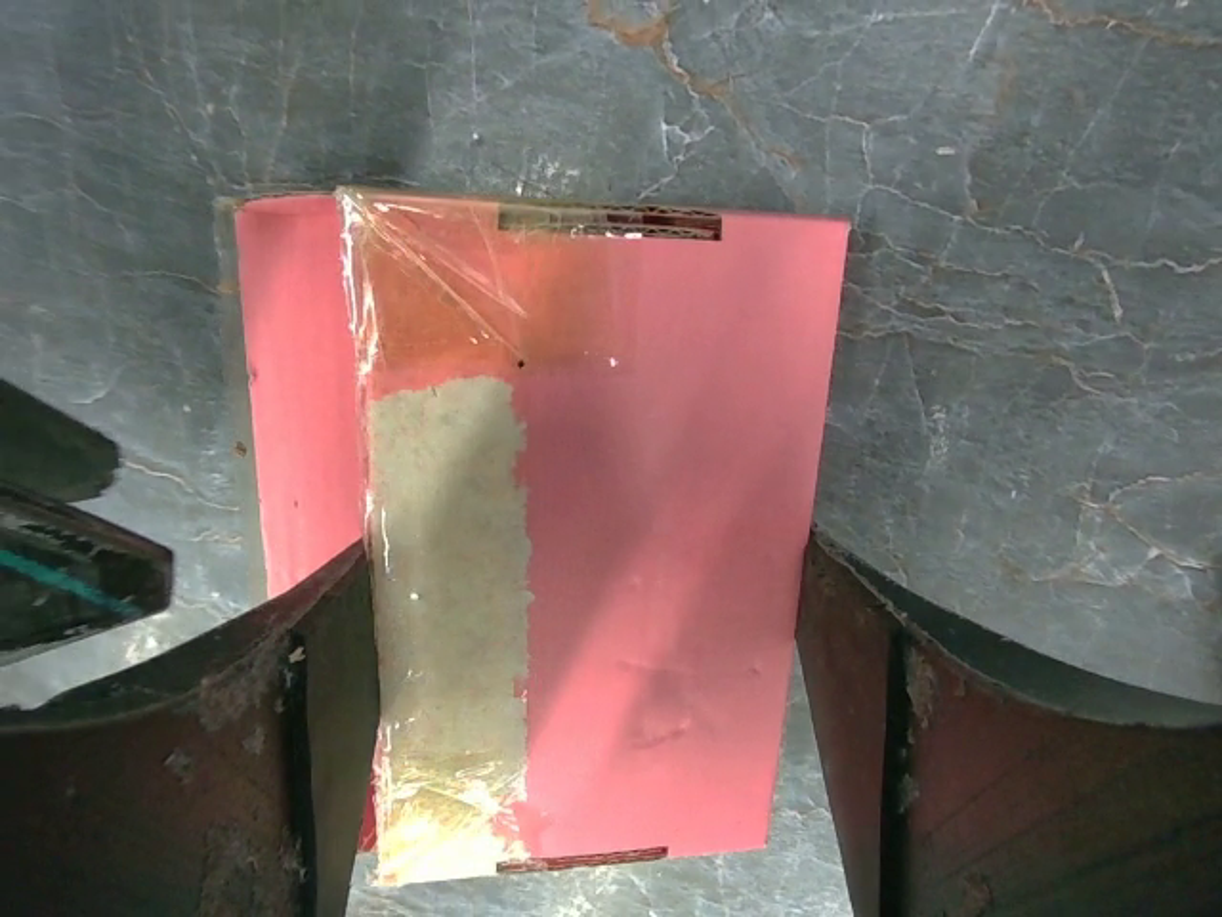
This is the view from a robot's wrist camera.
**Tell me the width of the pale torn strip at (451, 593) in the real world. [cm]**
2.5 cm.

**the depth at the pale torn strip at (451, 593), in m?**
0.127 m.

